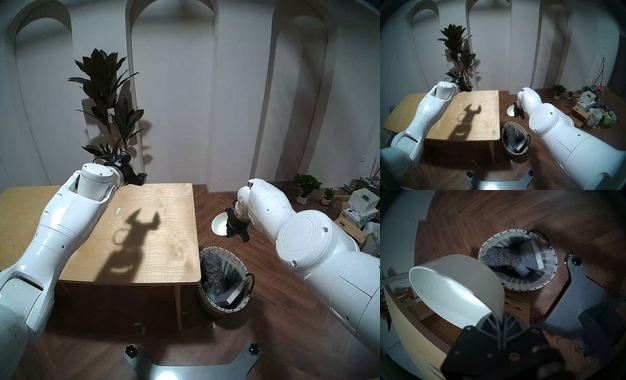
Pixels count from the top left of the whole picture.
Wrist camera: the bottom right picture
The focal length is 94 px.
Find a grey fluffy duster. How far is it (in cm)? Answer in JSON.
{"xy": [500, 256], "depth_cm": 57.1}
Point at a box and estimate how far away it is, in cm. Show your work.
Location: (532, 255)
Endpoints: (527, 241), (534, 269)
Size in the image = √((534 - 527)² + (269 - 241)²) = 29 px
Physical size ≈ 16.1 cm
Distance = focal length · physical size / size in the image = 94 · 16.1 / 29 = 52.2 cm
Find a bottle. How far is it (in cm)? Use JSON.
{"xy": [520, 270], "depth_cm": 70.4}
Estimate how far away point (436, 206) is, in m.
0.861
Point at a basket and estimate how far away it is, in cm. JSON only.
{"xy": [552, 270], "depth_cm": 46.8}
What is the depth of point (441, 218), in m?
0.882
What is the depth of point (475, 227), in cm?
80.4
